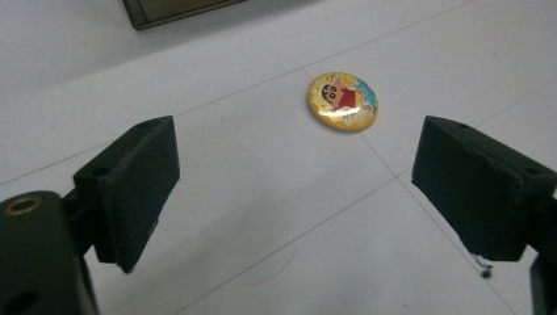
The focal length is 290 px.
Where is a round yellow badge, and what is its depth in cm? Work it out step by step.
Pixel: (343, 103)
Edge pixels: (308, 101), (377, 101)
Apparent size = 377 - 308 = 69 px
Actual size ≈ 4.3 cm
Depth = focal length · actual size / apparent size = 290 · 4.3 / 69 = 18.1 cm
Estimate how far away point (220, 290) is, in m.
0.117
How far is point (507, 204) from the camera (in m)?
0.064
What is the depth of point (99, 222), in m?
0.064
